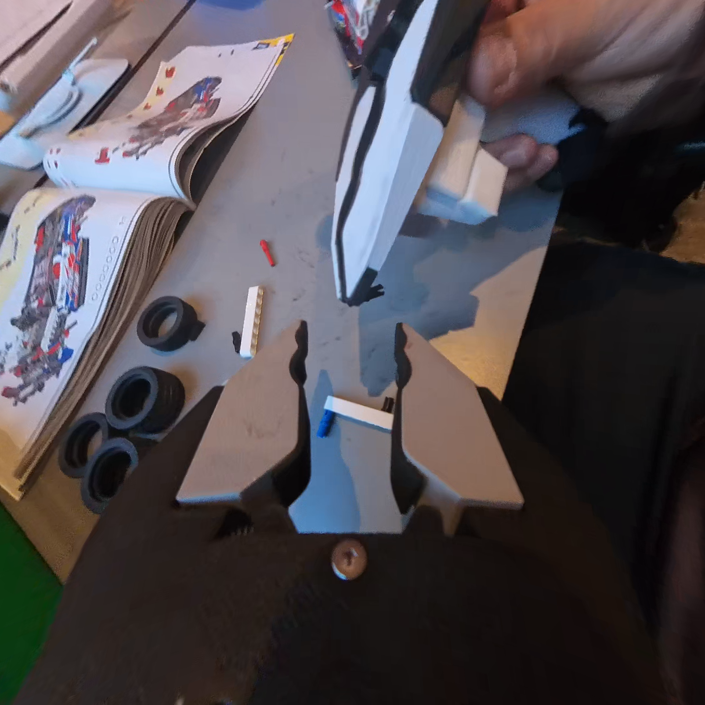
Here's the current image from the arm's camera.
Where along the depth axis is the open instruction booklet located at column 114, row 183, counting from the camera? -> 28.8 centimeters.
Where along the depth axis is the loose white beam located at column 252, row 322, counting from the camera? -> 20.7 centimeters.
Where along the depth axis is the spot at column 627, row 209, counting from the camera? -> 72.8 centimeters.
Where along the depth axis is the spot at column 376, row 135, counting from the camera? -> 10.8 centimeters.
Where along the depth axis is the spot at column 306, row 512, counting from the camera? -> 16.1 centimeters.
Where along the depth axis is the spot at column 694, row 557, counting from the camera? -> 15.4 centimeters.
